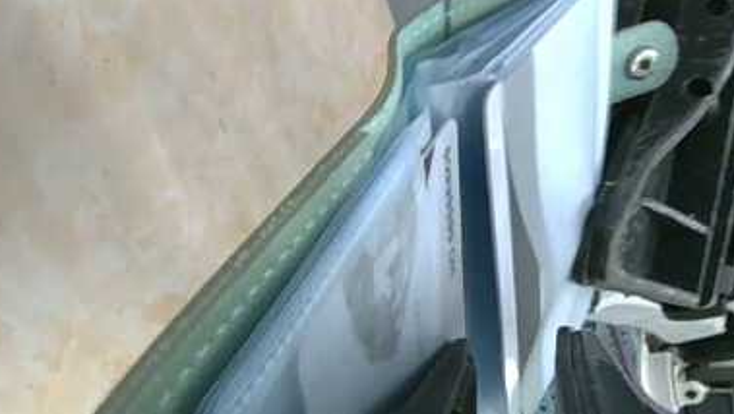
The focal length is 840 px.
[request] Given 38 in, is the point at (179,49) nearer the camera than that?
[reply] Yes.
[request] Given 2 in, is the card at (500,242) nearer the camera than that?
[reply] No.
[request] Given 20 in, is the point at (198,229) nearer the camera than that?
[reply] Yes.
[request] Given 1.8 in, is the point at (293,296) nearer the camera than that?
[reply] No.
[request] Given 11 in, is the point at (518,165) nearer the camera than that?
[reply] Yes.
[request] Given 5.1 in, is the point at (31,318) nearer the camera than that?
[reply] No.
